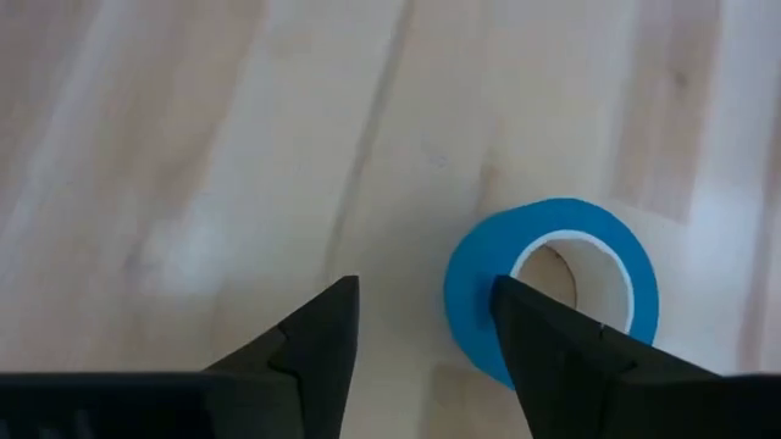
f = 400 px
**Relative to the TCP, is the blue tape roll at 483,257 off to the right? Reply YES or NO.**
YES

